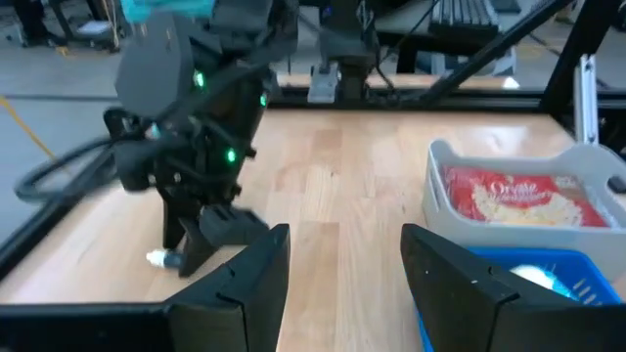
The distance from the fingertips to the red popcorn packet is 30.2 cm.
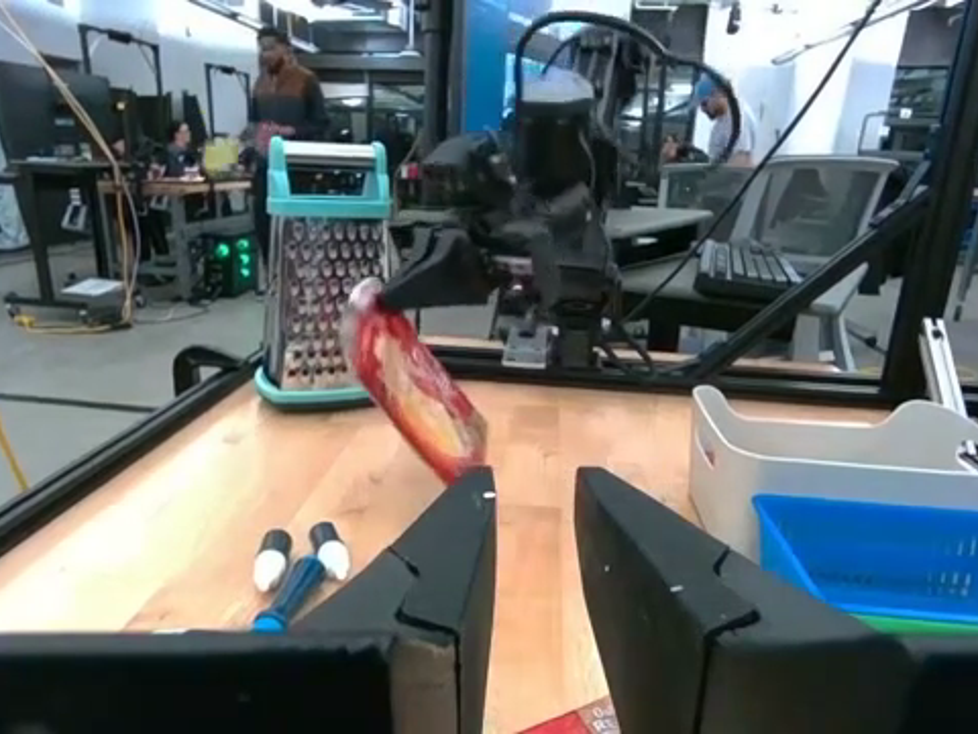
The distance from the fingertips to the red food packet at column 400, row 374 is 34.5 cm.
